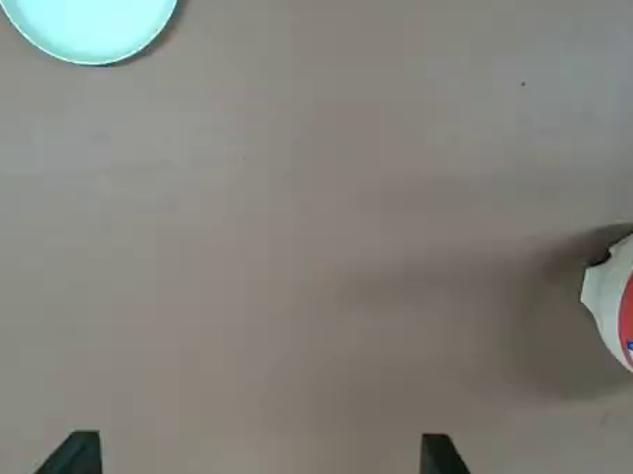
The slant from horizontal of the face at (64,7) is 2°.
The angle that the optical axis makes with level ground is 81°.
